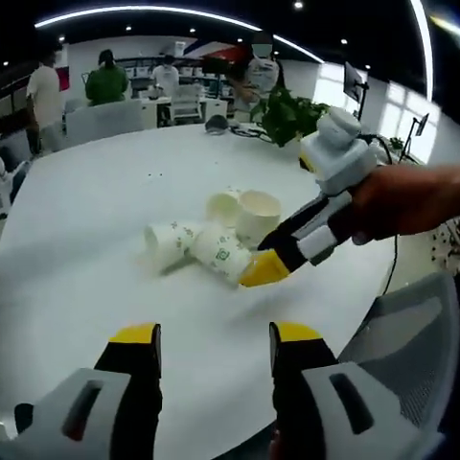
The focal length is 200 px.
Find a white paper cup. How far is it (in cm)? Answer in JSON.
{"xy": [218, 248], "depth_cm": 29.4}
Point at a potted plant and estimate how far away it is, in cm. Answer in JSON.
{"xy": [287, 117], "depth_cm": 64.7}
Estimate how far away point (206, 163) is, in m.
0.663
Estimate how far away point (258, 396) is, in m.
0.184
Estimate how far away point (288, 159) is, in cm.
80.1
